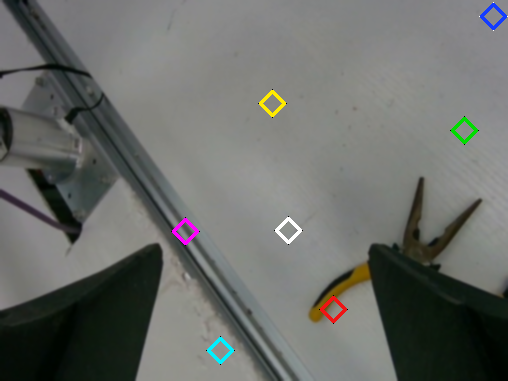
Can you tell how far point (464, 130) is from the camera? 9.9 inches
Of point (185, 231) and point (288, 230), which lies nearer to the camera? Point (288, 230)
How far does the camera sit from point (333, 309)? 11.4 inches
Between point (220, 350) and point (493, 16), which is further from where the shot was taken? Point (220, 350)
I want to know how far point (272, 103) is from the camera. 12.8 inches
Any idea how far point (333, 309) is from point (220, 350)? 4.8 inches
